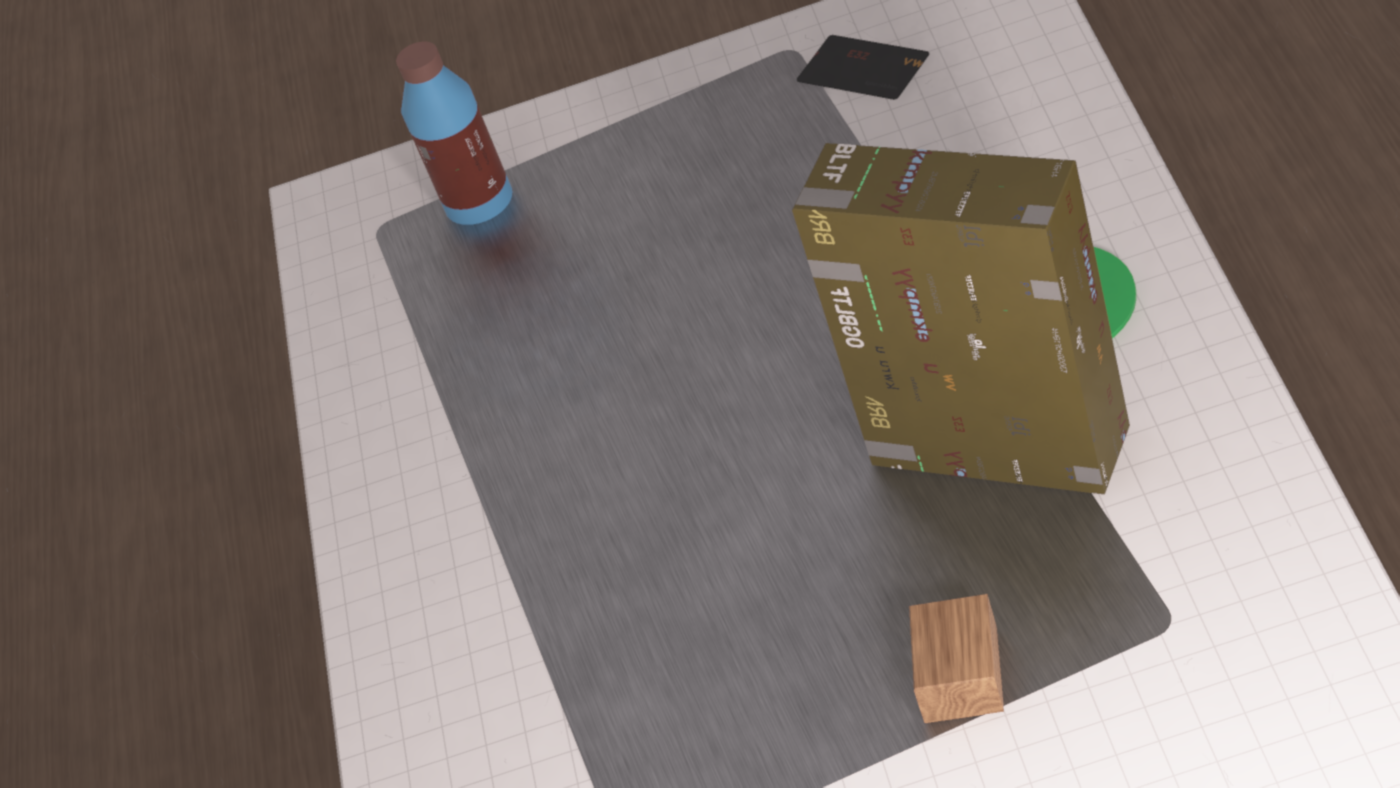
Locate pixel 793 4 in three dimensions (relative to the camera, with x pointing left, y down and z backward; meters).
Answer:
(-0.109, -0.455, -2.997)

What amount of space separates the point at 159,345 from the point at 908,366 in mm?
1536

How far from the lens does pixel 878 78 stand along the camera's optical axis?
6.097 ft

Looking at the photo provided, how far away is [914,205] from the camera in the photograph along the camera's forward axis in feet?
4.67

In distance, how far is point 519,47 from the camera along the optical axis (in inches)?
121.17

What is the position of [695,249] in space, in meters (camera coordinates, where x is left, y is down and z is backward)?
(0.003, -0.100, -1.783)

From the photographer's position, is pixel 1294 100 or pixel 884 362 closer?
pixel 884 362

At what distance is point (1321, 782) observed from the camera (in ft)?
4.47

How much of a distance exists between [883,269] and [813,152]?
1.244 feet

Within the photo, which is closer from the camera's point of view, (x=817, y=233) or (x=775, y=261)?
(x=817, y=233)

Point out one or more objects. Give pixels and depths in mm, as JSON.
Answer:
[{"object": "block", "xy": [955, 658], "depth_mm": 1439}, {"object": "card", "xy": [863, 67], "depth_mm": 1871}]

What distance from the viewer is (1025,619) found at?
58.55 inches

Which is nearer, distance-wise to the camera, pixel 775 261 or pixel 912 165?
pixel 912 165

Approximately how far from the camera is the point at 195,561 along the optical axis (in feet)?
8.58

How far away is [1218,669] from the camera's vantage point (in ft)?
4.69

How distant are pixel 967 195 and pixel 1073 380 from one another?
13.1cm

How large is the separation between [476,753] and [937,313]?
37.8 centimetres

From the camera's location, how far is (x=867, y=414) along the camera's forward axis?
1.56 m
